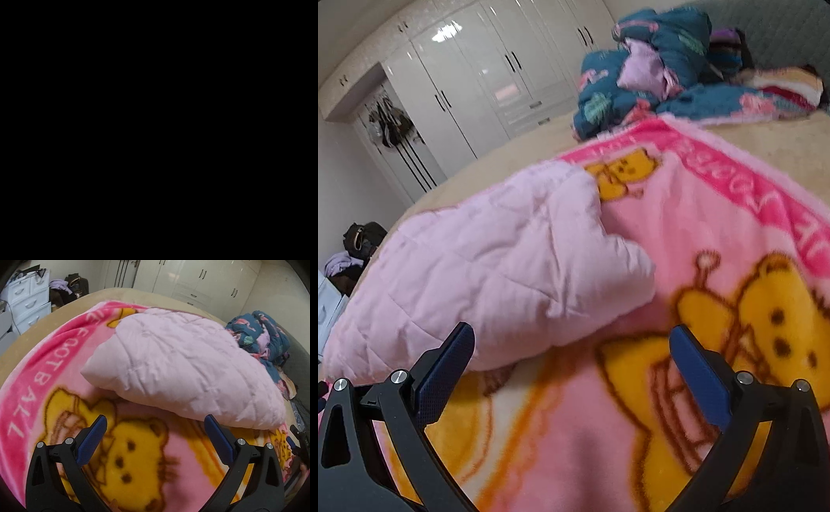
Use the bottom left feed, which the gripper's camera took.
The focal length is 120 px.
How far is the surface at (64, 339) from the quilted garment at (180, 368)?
28.1 cm.
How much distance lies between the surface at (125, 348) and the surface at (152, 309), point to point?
22.8 cm.
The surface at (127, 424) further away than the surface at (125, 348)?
Yes.
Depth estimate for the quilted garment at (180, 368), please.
14.5 cm.
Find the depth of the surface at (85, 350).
22.3 cm.
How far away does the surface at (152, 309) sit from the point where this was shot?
29.3 cm.
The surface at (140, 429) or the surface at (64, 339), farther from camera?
The surface at (64, 339).
